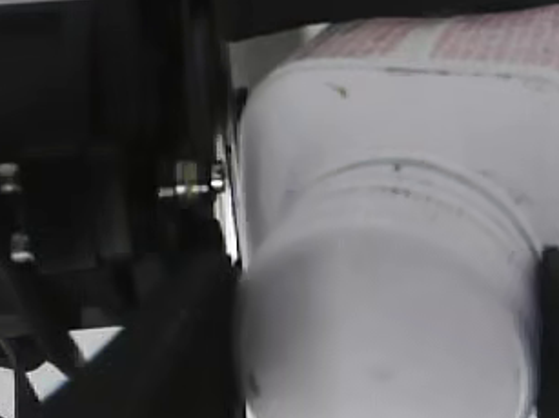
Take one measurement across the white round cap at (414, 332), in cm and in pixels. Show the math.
True size ≈ 3.6 cm
Edges: (241, 332), (532, 332)
Size in pixels = 532 − 241 = 291 px
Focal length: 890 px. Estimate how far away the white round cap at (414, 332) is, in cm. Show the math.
Depth = focal length × true size ÷ size in pixels = 890 × 3.6 ÷ 291 = 11.0 cm
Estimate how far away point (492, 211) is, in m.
0.114
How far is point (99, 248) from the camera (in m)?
0.148
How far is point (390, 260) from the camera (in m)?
0.104
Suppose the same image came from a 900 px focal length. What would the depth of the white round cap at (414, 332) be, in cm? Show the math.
Depth = focal length × true size ÷ size in pixels = 900 × 3.6 ÷ 291 = 11.1 cm
